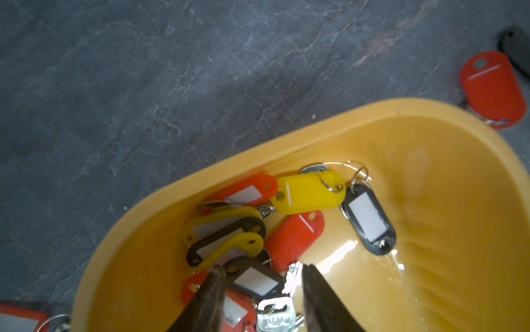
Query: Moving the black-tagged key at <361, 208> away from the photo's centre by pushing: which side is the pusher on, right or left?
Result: left
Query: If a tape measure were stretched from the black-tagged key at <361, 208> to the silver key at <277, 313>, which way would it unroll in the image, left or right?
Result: left
